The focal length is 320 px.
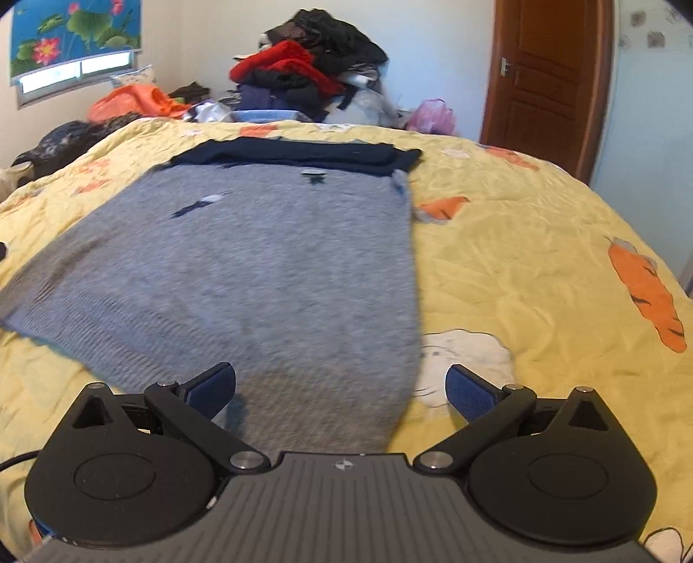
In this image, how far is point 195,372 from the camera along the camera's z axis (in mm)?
160

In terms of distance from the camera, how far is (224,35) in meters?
1.961

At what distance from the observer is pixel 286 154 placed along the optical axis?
47.9 centimetres

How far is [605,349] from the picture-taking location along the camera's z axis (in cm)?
17.7

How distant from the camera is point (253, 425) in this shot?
0.453 feet

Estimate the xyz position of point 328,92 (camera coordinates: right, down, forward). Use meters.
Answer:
(-0.085, -1.184, 1.670)

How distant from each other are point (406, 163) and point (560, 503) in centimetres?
49.1

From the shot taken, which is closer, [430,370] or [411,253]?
[430,370]

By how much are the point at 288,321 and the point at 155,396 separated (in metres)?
0.120

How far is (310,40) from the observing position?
150.3 centimetres

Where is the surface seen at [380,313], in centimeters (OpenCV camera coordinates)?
(2.4, 1.4, 20.4)

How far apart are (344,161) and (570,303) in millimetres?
365

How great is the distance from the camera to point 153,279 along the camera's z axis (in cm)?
22.2

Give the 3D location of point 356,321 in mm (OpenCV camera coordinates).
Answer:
(8, 19, 199)

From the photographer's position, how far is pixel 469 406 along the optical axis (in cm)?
10.8

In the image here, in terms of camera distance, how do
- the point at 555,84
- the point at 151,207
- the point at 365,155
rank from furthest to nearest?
the point at 555,84, the point at 365,155, the point at 151,207

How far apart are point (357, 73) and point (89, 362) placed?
2.076 metres

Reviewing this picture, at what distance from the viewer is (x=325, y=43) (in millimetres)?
1562

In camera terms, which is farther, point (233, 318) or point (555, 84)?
point (555, 84)

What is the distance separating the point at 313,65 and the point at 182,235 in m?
1.815

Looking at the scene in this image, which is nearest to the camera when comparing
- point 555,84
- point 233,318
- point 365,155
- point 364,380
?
point 364,380

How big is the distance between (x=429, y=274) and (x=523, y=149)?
2359 millimetres

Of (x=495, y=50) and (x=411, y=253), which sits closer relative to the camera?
(x=411, y=253)
